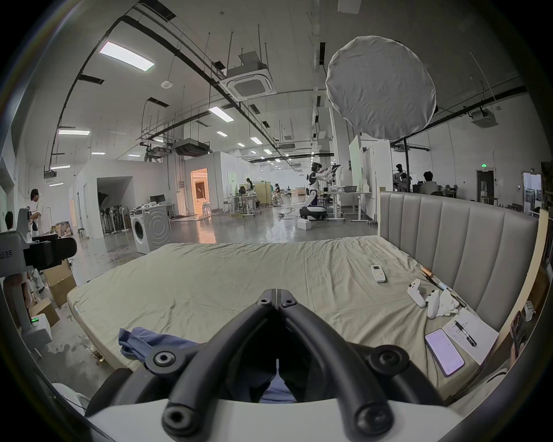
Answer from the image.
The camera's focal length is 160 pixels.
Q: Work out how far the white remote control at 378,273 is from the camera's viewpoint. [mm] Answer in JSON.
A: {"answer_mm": 623}
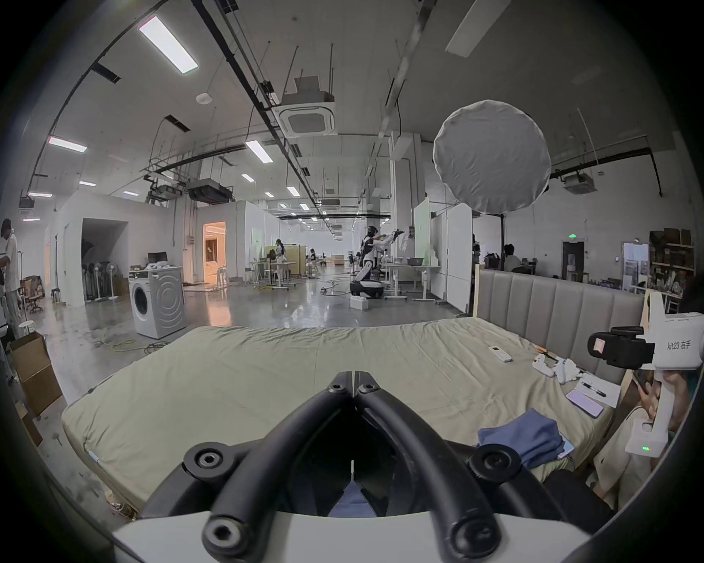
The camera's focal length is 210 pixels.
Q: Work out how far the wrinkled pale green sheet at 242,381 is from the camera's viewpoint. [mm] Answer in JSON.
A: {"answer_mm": 639}
